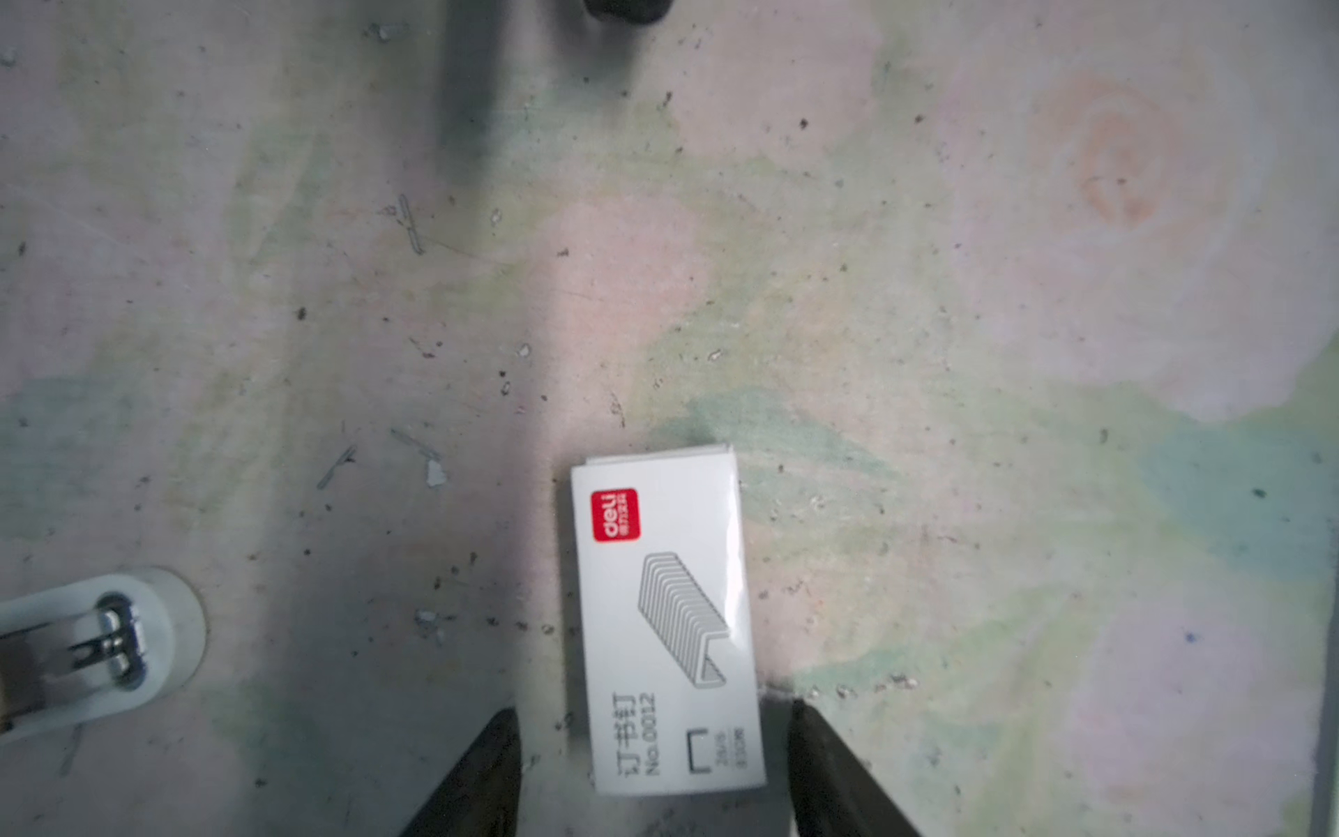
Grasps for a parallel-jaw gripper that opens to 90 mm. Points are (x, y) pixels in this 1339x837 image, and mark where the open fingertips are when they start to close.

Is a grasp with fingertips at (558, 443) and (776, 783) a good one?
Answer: Yes

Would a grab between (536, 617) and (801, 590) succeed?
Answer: Yes

